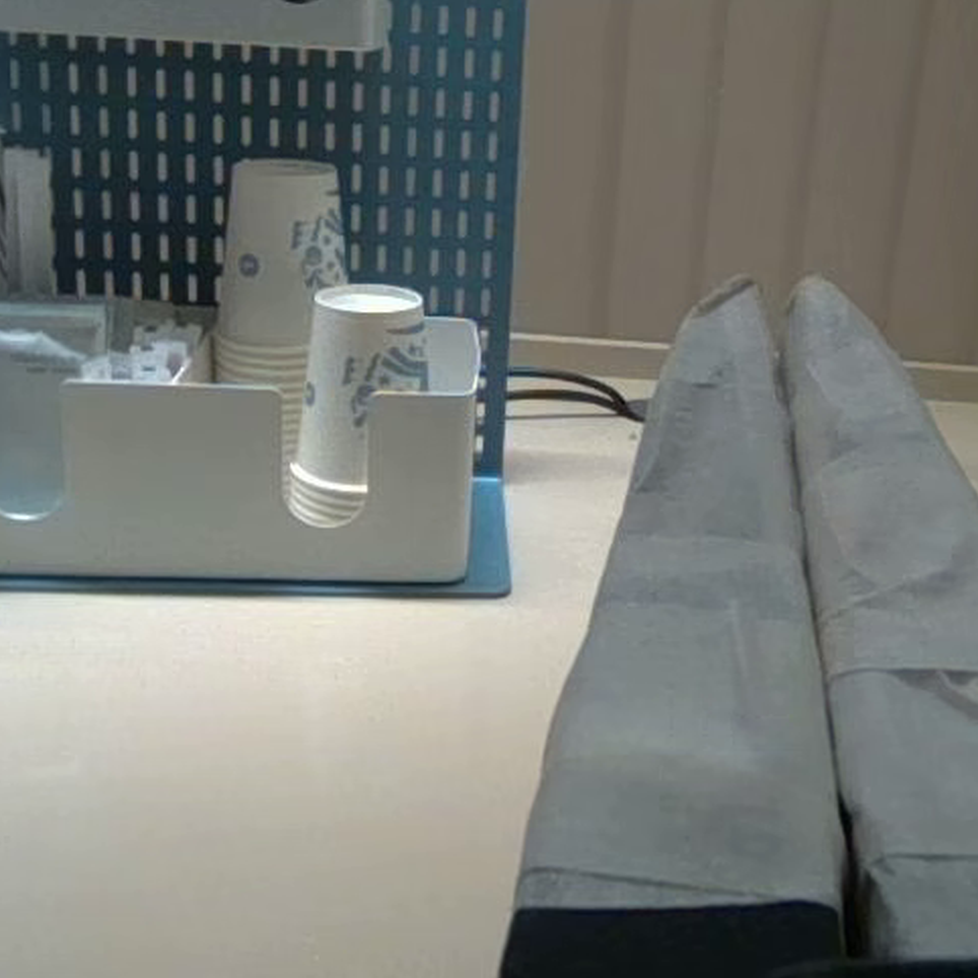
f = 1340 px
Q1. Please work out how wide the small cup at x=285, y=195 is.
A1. 0.060 m

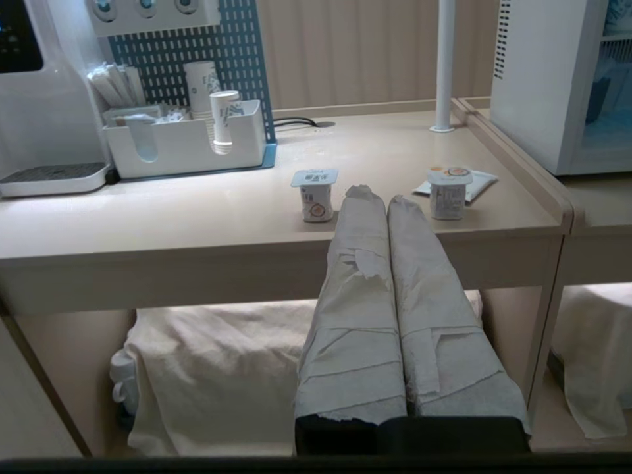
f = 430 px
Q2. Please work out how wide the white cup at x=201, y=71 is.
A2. 0.061 m

